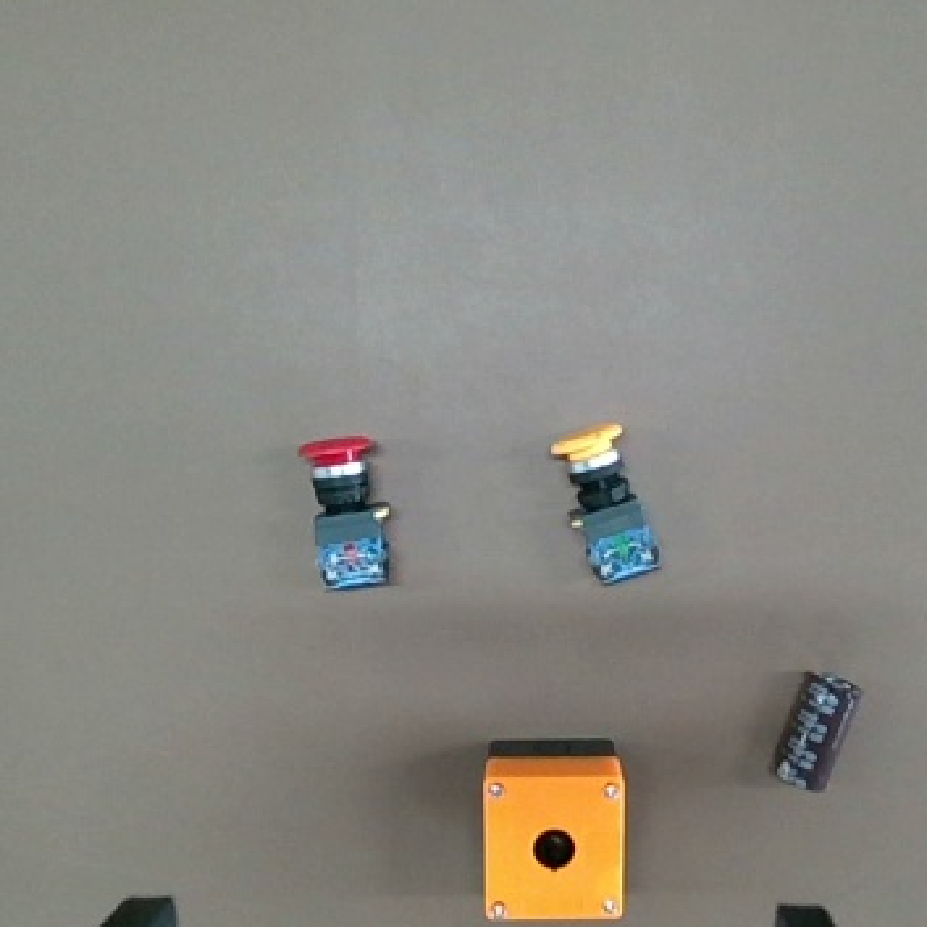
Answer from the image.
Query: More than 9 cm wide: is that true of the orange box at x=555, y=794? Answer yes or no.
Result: No.
